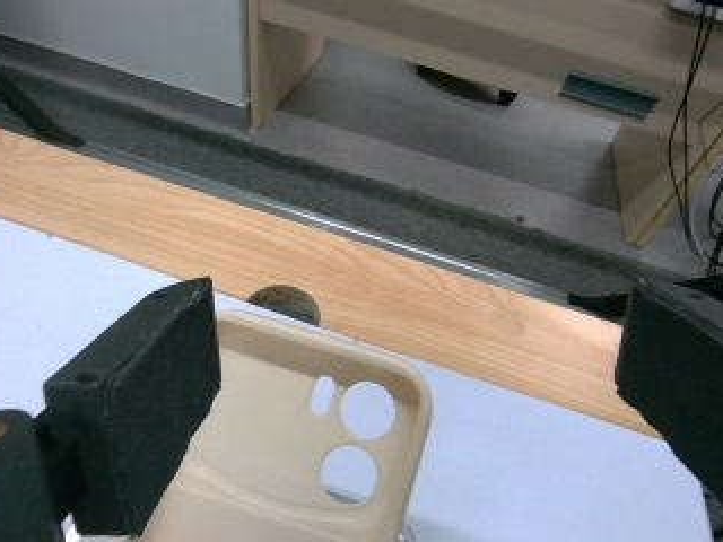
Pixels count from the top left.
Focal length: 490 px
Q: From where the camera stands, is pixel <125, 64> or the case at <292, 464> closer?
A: the case at <292, 464>
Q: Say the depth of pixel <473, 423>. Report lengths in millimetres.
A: approximately 261 millimeters
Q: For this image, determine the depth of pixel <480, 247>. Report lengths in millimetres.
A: approximately 1316 millimeters
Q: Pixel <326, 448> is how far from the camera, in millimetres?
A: approximately 159 millimeters
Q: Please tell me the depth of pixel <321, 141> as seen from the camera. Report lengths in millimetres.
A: approximately 1535 millimeters
